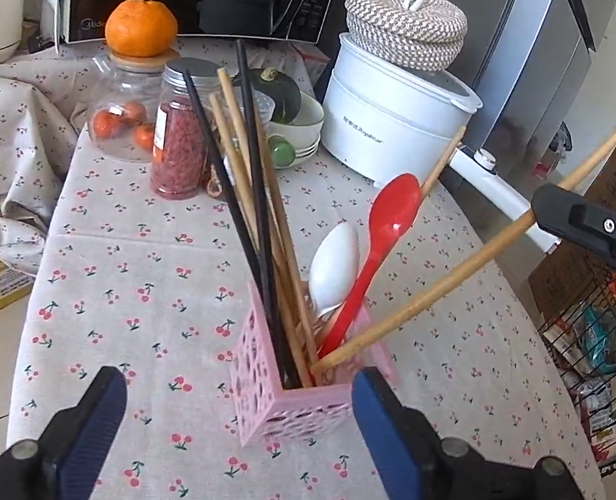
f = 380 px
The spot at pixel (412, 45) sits 40.4 centimeters from the camera.
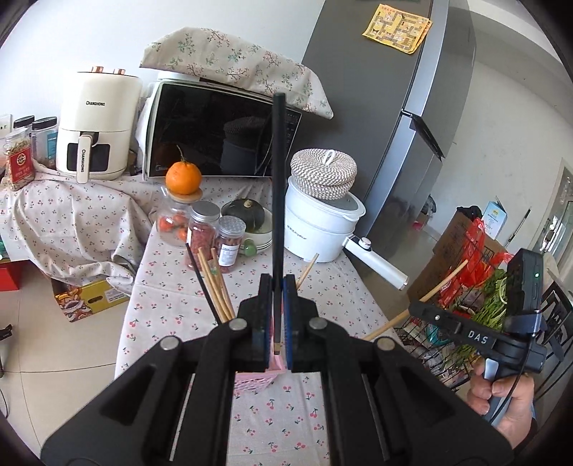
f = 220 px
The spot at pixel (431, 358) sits 38.8 centimeters from the camera.
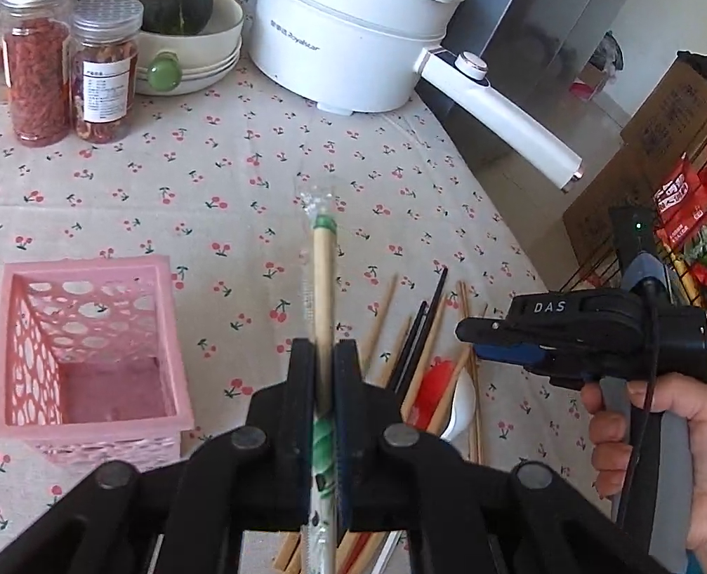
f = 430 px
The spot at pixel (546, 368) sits 27.7 centimeters from the camera.
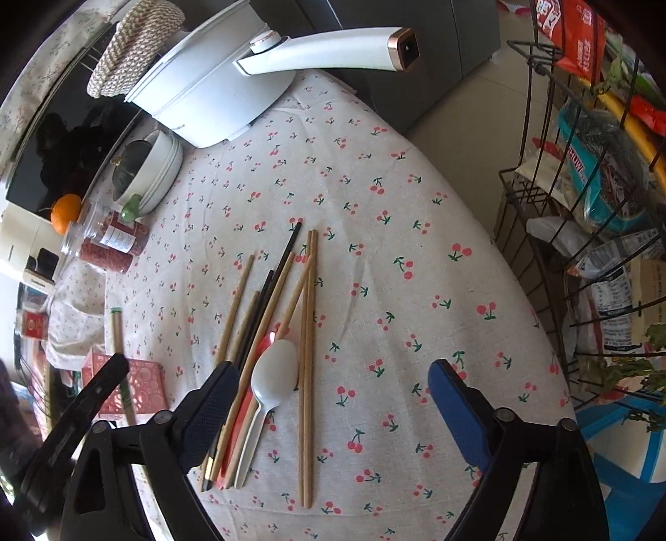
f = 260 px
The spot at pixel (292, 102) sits 28.2 centimeters from the camera.
